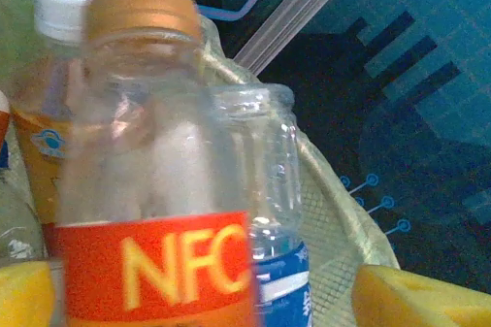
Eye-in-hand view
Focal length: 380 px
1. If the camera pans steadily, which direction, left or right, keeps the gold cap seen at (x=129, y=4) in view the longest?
Left
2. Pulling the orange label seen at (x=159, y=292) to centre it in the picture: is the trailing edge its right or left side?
Left
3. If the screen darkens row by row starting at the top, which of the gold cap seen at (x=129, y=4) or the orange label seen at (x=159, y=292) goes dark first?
The gold cap
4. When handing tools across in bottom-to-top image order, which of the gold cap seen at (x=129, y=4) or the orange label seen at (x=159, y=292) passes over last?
The gold cap
